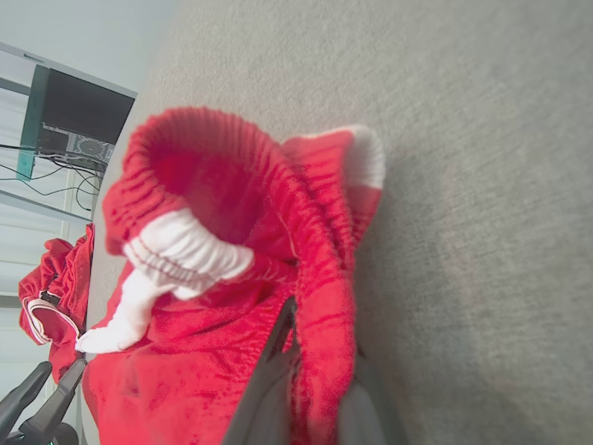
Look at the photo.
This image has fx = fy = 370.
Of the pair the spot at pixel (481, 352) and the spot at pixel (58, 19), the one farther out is the spot at pixel (58, 19).
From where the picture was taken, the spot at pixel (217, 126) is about 92 mm away.
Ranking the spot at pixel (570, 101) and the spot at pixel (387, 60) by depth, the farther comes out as the spot at pixel (387, 60).
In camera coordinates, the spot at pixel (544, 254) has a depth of 73 mm.
